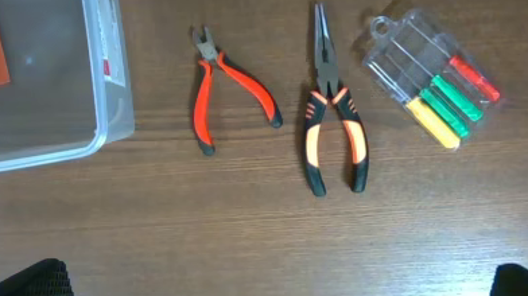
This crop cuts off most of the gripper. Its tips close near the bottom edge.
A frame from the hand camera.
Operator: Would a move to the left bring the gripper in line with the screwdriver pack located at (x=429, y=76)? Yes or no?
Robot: no
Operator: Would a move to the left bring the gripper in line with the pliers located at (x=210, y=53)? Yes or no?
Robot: yes
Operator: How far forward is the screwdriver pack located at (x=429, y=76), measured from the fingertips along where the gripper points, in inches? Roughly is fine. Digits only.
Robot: 12
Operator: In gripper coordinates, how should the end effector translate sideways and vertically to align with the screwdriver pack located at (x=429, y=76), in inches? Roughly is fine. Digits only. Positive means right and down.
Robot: 5, 2
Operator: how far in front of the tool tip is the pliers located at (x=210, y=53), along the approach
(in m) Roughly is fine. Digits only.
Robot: 0.30
